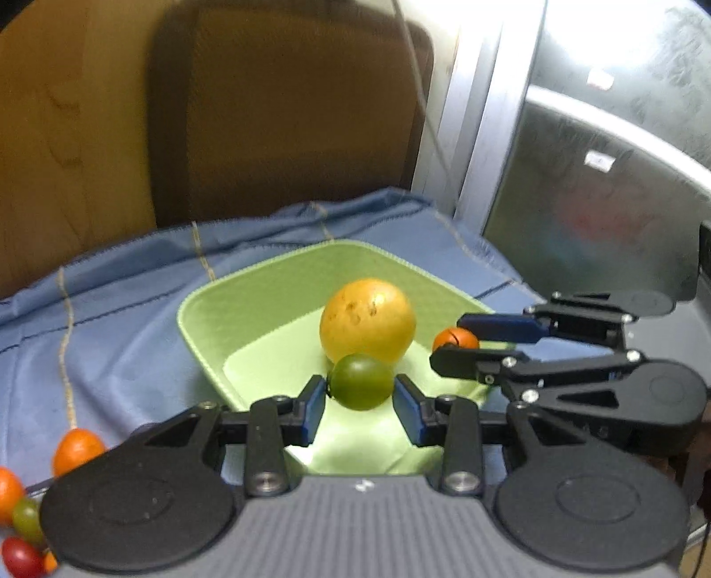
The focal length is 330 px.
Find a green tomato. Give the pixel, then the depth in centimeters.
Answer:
(361, 381), 13.7 centimeters

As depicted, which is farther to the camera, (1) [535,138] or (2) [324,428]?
(1) [535,138]

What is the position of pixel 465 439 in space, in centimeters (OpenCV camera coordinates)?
(2.6, 3.5, 7.8)

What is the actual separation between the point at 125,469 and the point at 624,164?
20.16 inches

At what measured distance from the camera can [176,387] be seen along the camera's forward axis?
0.638 ft

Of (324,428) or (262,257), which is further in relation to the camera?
(262,257)

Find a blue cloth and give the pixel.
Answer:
(110,338)

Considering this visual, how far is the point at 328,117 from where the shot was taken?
354 millimetres

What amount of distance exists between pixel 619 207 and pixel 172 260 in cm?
54.5

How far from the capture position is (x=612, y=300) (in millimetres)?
154

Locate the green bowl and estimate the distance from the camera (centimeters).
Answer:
(248, 284), 22.6 centimeters

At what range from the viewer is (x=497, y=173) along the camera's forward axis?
456mm

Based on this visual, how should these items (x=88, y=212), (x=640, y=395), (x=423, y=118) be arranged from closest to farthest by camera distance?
(x=640, y=395) < (x=88, y=212) < (x=423, y=118)

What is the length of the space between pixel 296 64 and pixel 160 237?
9.16 inches

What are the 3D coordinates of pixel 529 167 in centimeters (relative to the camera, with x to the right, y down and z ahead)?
(24.5, -20.3, 41.9)

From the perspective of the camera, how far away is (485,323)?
18.7 centimetres

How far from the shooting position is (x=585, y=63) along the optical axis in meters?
0.281

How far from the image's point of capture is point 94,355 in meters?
0.190

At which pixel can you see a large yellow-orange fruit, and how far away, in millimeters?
(369, 322), 203 millimeters

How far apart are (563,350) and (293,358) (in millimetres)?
261

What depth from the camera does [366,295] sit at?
0.208m
